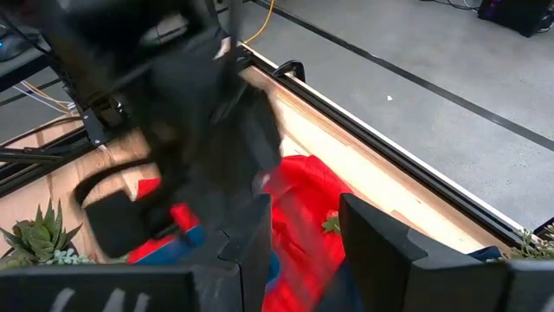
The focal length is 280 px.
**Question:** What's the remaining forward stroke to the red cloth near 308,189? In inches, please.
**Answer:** 13.4 inches

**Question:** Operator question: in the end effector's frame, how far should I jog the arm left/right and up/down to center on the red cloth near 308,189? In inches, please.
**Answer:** 1.3 inches right, 6.6 inches down

